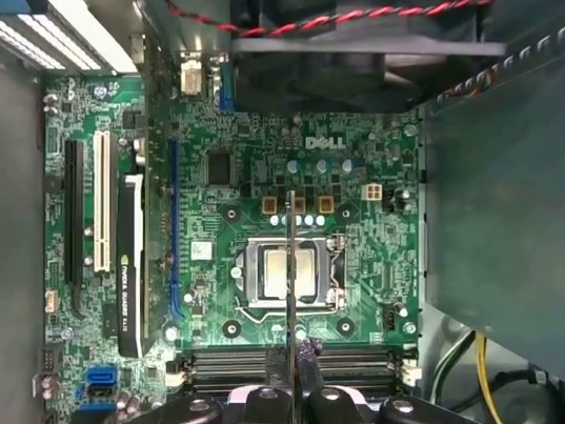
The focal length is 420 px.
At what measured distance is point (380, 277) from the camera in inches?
11.09

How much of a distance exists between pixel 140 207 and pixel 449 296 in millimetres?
189

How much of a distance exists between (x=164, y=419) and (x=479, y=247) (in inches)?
7.48

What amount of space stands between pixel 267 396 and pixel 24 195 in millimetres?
210

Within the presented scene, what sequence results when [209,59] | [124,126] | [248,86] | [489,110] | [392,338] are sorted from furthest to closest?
[392,338]
[124,126]
[209,59]
[489,110]
[248,86]

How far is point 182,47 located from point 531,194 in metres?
0.19

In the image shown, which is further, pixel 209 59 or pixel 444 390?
pixel 444 390

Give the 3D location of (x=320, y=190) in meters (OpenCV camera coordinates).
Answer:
(0.025, -0.014, 0.276)

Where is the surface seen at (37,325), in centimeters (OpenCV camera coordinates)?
(-15.5, 7.2, 25.6)

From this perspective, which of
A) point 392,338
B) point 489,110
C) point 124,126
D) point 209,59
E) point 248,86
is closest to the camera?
point 248,86

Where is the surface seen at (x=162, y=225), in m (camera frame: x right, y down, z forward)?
(-0.066, 0.007, 0.227)

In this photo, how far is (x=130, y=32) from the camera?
0.633ft

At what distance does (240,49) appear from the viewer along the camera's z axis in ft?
0.42

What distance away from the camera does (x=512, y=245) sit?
0.654 feet

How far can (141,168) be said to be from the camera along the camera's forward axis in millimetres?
211

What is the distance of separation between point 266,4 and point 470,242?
0.17 meters

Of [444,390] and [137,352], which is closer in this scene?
[137,352]

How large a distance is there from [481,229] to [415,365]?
4.16 inches

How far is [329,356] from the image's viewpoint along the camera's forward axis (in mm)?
276

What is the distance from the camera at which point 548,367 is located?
0.18 meters

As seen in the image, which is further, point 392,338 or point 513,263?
point 392,338

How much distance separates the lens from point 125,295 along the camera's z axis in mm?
197

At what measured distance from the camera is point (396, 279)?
0.28 m
